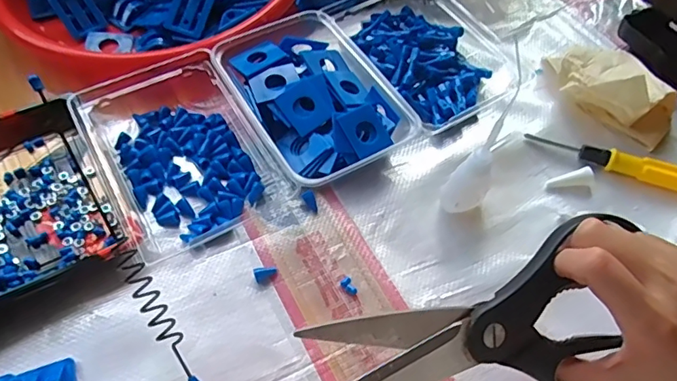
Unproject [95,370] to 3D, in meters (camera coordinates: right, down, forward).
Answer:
(-0.154, 0.114, 0.324)

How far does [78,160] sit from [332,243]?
0.21m

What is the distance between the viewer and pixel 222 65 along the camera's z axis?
427mm

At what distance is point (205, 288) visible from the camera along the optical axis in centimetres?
35.6

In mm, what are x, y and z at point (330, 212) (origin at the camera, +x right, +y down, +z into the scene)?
(-6, 17, 392)

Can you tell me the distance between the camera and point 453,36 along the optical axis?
0.47 m

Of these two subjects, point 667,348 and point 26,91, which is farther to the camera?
point 26,91

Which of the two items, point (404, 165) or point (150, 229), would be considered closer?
point (150, 229)

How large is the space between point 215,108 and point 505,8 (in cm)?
31.6

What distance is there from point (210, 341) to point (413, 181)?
19.2cm

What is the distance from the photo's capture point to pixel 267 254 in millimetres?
371

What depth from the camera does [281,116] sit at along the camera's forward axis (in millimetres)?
411

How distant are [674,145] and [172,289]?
42.5cm

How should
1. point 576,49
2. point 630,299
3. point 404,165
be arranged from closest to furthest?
1. point 630,299
2. point 404,165
3. point 576,49

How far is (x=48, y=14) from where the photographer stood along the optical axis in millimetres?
499

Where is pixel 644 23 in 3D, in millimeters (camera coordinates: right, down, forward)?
(289, -158, 484)

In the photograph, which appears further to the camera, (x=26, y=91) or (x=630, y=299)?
(x=26, y=91)

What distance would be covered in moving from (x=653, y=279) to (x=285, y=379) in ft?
0.72

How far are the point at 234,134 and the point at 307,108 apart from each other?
66 millimetres

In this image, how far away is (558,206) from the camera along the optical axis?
398mm

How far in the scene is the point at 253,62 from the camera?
1.439 feet

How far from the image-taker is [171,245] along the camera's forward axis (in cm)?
37.3

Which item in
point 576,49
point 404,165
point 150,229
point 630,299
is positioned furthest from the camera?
point 576,49
